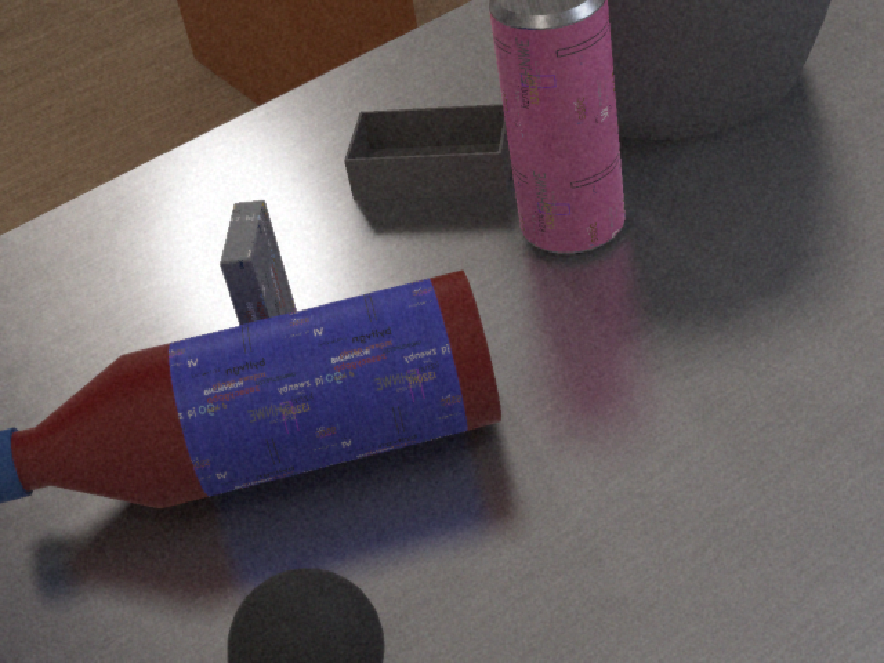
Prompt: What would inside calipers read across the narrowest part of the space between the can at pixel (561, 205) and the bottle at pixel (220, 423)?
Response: 0.075 metres.

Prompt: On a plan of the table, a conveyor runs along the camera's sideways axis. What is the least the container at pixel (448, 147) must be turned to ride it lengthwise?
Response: 8°.

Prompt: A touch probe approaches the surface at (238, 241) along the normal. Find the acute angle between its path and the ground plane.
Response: 90°.

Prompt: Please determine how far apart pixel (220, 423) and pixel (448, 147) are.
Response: 0.274 metres.

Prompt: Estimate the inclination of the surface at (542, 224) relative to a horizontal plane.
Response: 90°.

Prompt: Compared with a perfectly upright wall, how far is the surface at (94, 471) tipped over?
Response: 13°.

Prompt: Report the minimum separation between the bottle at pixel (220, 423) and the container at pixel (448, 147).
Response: 0.124 metres.

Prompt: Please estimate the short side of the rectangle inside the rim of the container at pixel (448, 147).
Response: 0.044 metres.

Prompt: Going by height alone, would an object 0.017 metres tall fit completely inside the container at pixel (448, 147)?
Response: Yes.

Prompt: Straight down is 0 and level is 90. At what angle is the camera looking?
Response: 49°.

